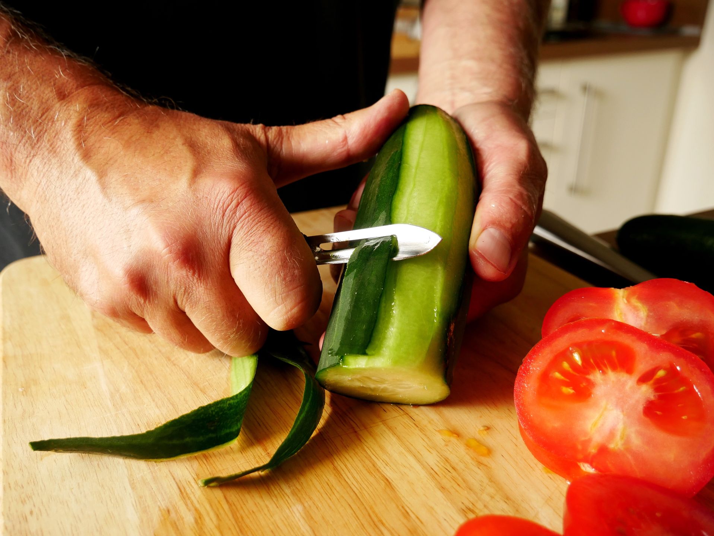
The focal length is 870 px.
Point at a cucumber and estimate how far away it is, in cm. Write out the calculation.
Location: (412, 285)
Edges: (380, 399), (440, 110)
Size in the image = √((440 − 380)² + (399 − 110)²) = 295 px
Actual size ≈ 13.1 cm
Distance from the camera = focal length × actual size ÷ size in the image = 870 × 13.1 ÷ 295 = 38.6 cm
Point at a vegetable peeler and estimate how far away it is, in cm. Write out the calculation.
Location: (402, 233)
Edges: (310, 248), (440, 238)
Size in the image = √((440 − 310)² + (248 − 238)²) = 130 px
Actual size ≈ 5.8 cm
Distance from the camera = focal length × actual size ÷ size in the image = 870 × 5.8 ÷ 130 = 38.8 cm
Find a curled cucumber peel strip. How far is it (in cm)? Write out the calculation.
Location: (214, 419)
Edges: (32, 449), (319, 385)
Size in the image = √((319 − 32)² + (449 − 385)²) = 294 px
Actual size ≈ 12.5 cm
Distance from the camera = focal length × actual size ÷ size in the image = 870 × 12.5 ÷ 294 = 37.0 cm
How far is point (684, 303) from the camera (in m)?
0.39
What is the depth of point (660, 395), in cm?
34.6
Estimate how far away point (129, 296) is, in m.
0.40
